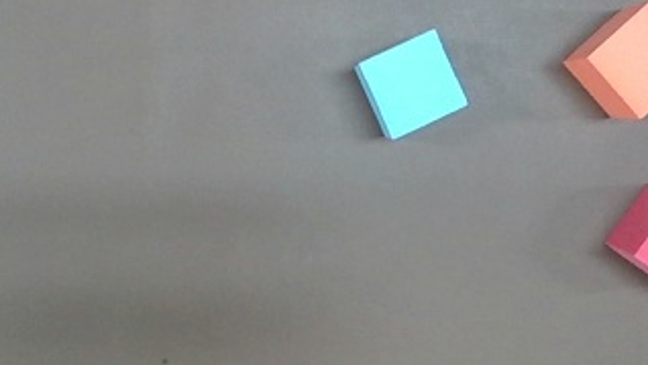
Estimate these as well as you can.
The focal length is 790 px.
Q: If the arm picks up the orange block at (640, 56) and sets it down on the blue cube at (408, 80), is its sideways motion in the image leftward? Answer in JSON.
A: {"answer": "yes"}
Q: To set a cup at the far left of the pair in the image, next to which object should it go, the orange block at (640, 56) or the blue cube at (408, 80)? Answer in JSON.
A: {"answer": "the blue cube"}
